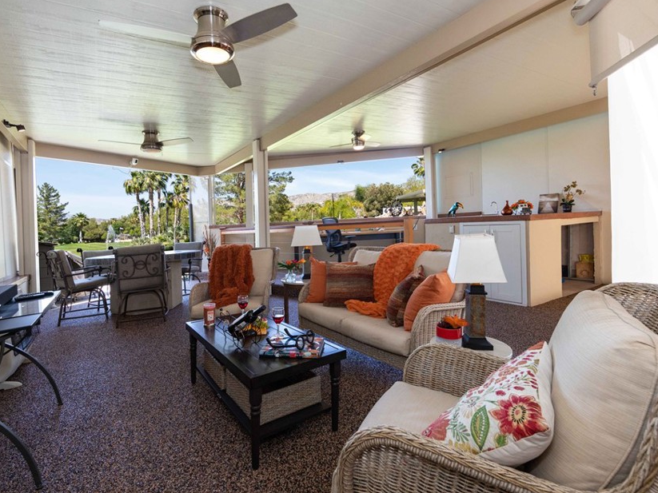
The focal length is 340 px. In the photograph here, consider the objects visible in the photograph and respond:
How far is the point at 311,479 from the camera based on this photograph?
156cm

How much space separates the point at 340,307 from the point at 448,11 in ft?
8.39

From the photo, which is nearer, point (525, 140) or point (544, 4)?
point (544, 4)

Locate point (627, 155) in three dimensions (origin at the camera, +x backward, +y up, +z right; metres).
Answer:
(-2.86, 0.74, 2.40)

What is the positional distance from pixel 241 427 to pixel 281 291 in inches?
145

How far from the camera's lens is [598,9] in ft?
6.51

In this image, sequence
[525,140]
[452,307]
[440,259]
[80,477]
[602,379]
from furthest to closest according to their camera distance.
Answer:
[525,140]
[440,259]
[452,307]
[80,477]
[602,379]

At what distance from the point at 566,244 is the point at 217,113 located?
6309 mm

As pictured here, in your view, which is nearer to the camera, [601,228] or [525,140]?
[601,228]

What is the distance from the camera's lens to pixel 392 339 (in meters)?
2.20

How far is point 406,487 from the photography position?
915 millimetres

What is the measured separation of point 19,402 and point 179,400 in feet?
3.56

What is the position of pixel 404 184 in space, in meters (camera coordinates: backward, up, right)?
(-10.93, 1.97, 2.38)

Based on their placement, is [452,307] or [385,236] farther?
[385,236]

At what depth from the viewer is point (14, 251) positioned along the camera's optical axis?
4.98 metres

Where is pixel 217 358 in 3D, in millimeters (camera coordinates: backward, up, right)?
(-1940, -633, -632)

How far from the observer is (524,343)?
10.4 feet

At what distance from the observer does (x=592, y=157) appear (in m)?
5.69

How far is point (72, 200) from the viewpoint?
1035 centimetres

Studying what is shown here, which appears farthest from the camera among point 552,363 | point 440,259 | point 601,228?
point 601,228

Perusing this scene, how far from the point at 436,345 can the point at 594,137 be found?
6018 mm

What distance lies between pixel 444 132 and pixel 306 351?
6107mm

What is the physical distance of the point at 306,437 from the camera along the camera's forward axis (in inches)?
72.9
